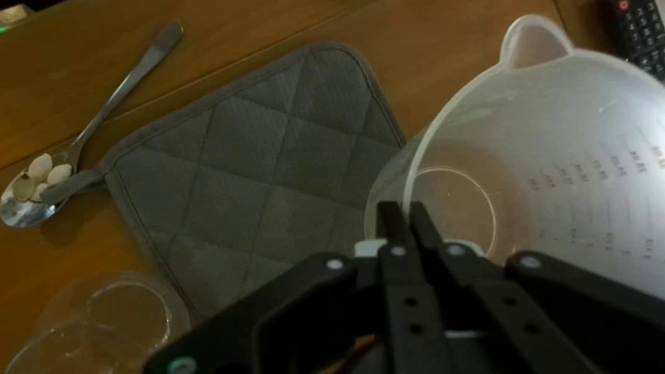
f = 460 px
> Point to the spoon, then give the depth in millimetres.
[100, 118], 307 mm
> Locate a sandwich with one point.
There isn't a sandwich in this view.
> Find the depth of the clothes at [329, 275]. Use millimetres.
I'd need a view that shows the clothes, and this one doesn't.
